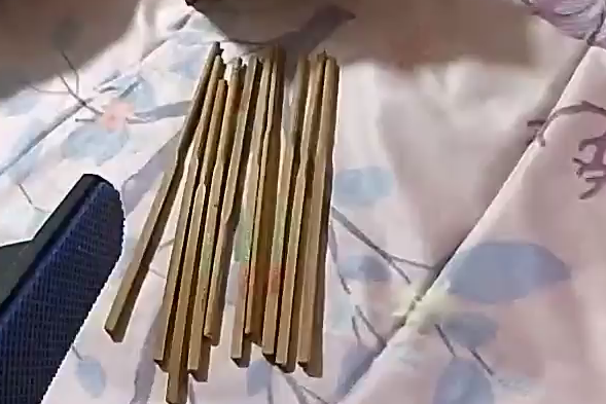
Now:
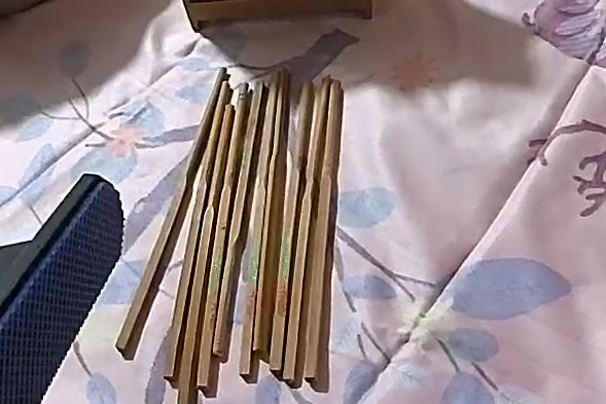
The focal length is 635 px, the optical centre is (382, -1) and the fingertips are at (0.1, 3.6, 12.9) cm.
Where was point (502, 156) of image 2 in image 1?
[500, 136]
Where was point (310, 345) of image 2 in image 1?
[304, 328]
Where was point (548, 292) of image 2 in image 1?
[546, 276]
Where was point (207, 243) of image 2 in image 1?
[198, 221]
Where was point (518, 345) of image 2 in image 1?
[515, 330]
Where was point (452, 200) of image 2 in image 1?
[449, 181]
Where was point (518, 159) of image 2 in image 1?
[516, 140]
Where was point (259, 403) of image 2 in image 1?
[251, 387]
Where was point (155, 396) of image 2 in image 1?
[145, 379]
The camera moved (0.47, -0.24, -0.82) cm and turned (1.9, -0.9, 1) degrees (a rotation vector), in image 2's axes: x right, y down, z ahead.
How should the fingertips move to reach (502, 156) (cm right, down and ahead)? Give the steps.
Same point in image 1: (500, 136)
Lens distortion: too large to triangulate
Depth ~ 37.0 cm
Right of the camera ~ 7.2 cm
Down from the camera ~ 9.5 cm
Offset = (right, down, depth) - fingertips = (7.2, 9.5, 37.0) - (0.1, 3.6, 12.9) = (7.1, 5.9, 24.1) cm
Would closing now pinch that exact spot? no
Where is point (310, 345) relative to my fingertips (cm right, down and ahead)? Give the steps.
Same point in image 1: (304, 328)
Lens distortion: too large to triangulate
Depth ~ 28.3 cm
Right of the camera ~ -3.6 cm
Down from the camera ~ 17.4 cm
Offset = (right, down, depth) - fingertips = (-3.6, 17.4, 28.3) - (0.1, 3.6, 12.9) = (-3.7, 13.8, 15.4) cm
Would closing now pinch that exact spot? no
